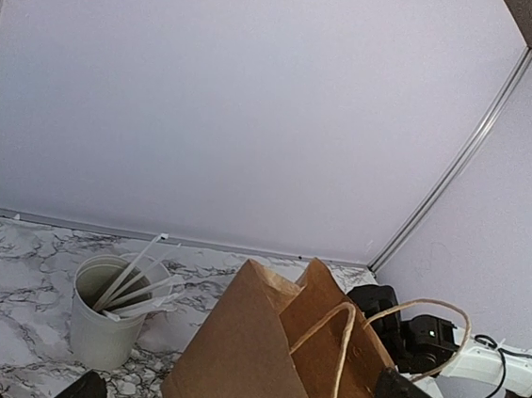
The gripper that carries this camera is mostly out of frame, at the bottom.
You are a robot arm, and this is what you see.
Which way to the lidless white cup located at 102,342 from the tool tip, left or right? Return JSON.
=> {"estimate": "left"}
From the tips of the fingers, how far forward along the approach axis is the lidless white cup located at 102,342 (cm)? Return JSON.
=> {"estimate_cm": 21.4}
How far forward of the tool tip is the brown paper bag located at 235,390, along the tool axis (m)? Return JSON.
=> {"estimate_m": 0.121}
